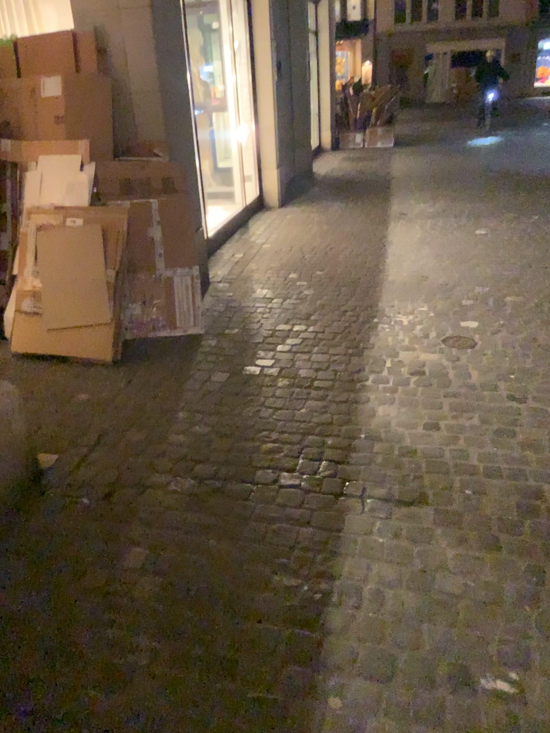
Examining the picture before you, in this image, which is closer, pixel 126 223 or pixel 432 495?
pixel 432 495

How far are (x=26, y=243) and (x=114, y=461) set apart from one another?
160cm

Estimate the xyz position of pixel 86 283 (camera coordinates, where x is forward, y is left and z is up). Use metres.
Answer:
(3.28, 1.01, 0.40)

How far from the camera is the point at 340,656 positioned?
5.14ft

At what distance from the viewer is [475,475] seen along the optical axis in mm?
2273

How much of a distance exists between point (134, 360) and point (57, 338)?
1.42 ft

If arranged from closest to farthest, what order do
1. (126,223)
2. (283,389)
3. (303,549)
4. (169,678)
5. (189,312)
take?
(169,678), (303,549), (283,389), (126,223), (189,312)

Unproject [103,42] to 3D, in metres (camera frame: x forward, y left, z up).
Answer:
(3.59, 1.01, 1.86)

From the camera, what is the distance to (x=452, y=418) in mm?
2658

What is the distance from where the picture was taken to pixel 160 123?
146 inches

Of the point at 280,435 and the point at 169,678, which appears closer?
the point at 169,678

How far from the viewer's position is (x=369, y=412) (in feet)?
8.96

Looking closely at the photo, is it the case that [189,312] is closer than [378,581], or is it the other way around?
[378,581]

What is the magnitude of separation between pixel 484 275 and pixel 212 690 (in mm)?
3814

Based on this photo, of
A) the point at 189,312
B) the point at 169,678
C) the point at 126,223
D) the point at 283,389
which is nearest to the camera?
the point at 169,678

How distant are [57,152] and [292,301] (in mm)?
1722

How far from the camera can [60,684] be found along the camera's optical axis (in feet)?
5.00

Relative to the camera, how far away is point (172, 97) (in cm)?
370

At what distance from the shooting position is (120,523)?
2084 mm

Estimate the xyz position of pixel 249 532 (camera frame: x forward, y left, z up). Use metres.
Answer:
(2.02, 0.08, -0.58)

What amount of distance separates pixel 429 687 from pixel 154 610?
2.51ft

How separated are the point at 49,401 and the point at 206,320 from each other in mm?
1258

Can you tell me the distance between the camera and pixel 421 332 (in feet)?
11.7
